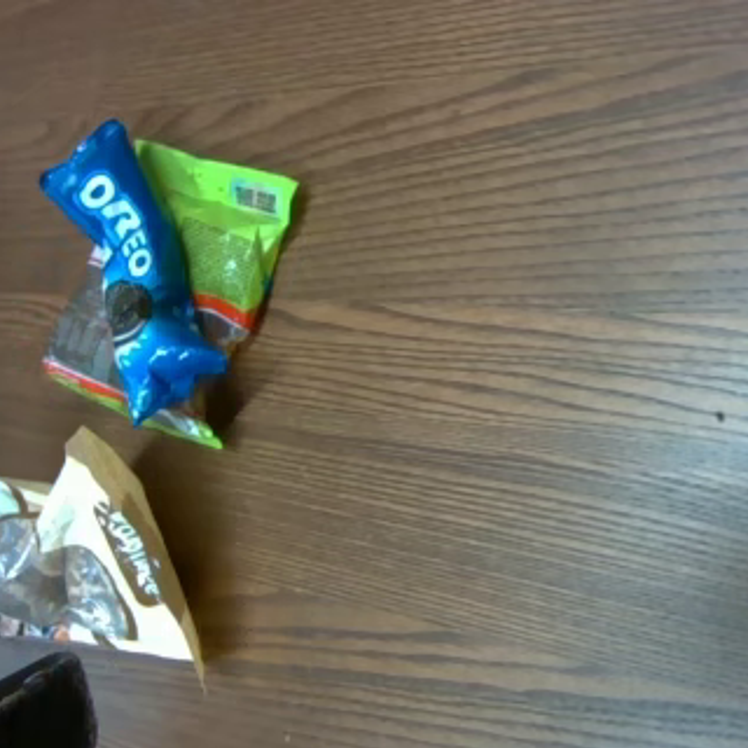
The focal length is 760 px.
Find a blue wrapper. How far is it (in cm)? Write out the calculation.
Pixel: (94, 185)
Opposite edges: (81, 144), (183, 400)
Span in pixels = √((183 − 81)² + (400 − 144)²) = 276 px
Actual span ≈ 15.4 cm
Distance = focal length × actual span ÷ span in pixels = 760 × 15.4 ÷ 276 = 42.4 cm
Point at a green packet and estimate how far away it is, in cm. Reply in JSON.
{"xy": [223, 199], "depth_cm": 44.1}
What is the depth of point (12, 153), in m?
0.55
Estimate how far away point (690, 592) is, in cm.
33.6
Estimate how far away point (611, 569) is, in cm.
35.1
